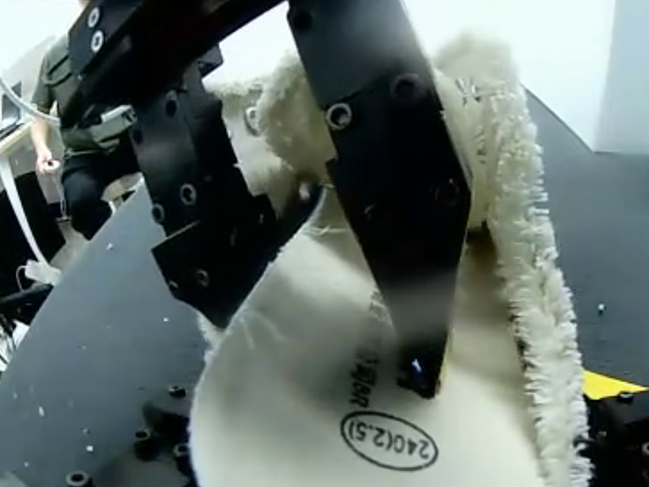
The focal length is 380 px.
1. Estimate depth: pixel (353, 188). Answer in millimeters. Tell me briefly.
The z-distance from the camera to pixel (353, 188) is 66mm.
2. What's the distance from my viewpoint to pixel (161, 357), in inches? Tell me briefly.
The range from the camera to pixel (161, 357) is 5.8in.
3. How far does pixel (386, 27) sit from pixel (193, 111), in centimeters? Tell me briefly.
The distance from pixel (193, 111) to pixel (386, 27) is 4.7cm.
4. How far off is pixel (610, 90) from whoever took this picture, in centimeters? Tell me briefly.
The distance from the camera to pixel (610, 90) is 20.2cm.
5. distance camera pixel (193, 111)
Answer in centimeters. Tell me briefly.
In this image, the depth of pixel (193, 111) is roughly 8.0cm.
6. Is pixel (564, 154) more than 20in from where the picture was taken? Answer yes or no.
no
